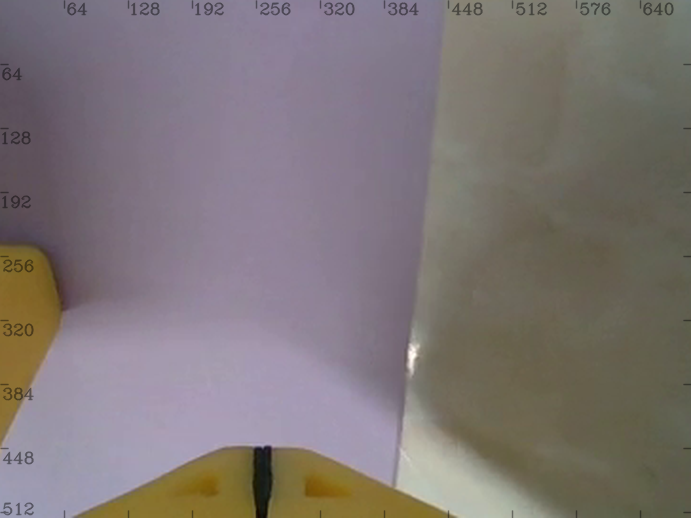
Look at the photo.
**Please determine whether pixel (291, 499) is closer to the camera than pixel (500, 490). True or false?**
true

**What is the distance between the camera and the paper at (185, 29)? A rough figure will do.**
The paper at (185, 29) appears at a camera distance of 109 millimeters.

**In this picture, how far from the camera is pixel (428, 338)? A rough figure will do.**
The depth of pixel (428, 338) is 102 millimeters.

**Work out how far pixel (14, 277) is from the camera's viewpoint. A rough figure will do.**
Pixel (14, 277) lies at roughly 111 millimeters from the camera.

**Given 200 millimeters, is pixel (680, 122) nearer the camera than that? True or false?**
true

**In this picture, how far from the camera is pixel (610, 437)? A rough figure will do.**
Seen from the camera, pixel (610, 437) lies at a depth of 92 millimeters.

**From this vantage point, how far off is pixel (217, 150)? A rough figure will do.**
Pixel (217, 150) has a depth from the camera of 112 millimeters.

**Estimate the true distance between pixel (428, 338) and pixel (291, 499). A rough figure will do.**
In the real scene, pixel (428, 338) and pixel (291, 499) are separated by 32 millimeters, point to point.

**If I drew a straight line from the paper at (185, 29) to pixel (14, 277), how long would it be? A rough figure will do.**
The distance of the paper at (185, 29) from pixel (14, 277) is about 47 millimeters.

